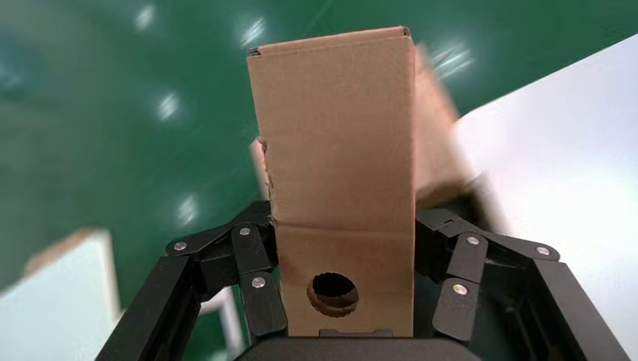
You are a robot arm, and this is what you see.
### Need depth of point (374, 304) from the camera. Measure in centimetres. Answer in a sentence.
Point (374, 304) lies at roughly 13.4 cm from the camera.

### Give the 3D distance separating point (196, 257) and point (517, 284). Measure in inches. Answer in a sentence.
The straight-line distance between point (196, 257) and point (517, 284) is 4.4 in.

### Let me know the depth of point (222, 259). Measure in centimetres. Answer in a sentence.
The camera is separated from point (222, 259) by 11.9 cm.

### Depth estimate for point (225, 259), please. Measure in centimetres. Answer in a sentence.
Point (225, 259) has a depth from the camera of 11.9 cm.

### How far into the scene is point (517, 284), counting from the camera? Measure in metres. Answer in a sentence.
From the lens, point (517, 284) is about 0.112 m away.

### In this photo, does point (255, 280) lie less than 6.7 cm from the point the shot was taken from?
No.

